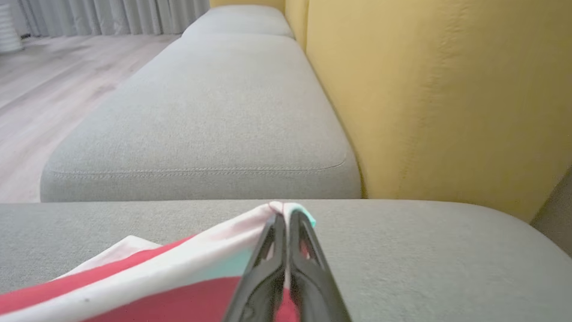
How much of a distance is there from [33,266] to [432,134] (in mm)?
480

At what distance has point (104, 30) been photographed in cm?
325.9

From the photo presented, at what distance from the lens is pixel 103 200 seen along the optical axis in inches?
18.17

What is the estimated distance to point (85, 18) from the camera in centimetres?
319.4

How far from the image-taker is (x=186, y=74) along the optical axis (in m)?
0.806

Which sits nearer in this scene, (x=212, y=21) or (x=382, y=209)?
(x=382, y=209)

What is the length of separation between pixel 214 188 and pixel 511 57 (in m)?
0.433

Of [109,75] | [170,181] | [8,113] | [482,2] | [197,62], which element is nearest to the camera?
[482,2]

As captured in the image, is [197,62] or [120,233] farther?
[197,62]

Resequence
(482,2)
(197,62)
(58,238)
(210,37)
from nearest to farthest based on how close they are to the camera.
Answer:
(58,238) < (482,2) < (197,62) < (210,37)

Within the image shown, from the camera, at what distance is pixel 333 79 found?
2.664 ft

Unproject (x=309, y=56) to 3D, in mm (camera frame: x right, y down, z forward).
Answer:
(93, -409, 1238)

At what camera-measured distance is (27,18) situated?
312.4 centimetres

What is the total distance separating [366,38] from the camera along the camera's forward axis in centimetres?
58.8

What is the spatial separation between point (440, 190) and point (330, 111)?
30.2 cm

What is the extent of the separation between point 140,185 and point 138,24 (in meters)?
3.432

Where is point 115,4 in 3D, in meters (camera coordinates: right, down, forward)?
(-1.740, -1.590, 3.170)

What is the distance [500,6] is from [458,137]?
0.155 metres

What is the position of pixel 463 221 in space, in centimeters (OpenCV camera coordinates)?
(20.9, 7.1, 34.1)

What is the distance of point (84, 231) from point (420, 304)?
325 mm

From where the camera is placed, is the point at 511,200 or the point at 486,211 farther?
the point at 511,200

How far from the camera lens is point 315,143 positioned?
1.776 feet

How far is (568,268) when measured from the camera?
0.285m
